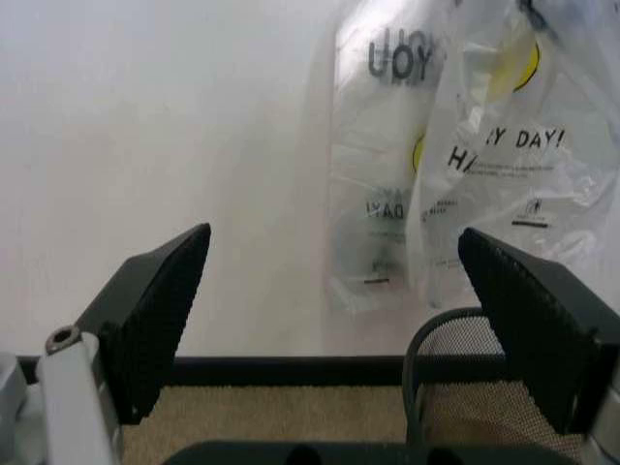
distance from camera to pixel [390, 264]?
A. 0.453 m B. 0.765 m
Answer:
A
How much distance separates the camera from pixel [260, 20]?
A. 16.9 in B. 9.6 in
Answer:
A
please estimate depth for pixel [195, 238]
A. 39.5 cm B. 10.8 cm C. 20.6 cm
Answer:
B
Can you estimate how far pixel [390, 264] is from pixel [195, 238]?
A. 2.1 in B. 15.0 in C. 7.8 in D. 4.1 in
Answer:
B
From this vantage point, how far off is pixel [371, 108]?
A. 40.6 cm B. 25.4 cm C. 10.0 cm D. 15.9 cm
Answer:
A
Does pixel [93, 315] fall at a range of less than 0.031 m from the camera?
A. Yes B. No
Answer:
B
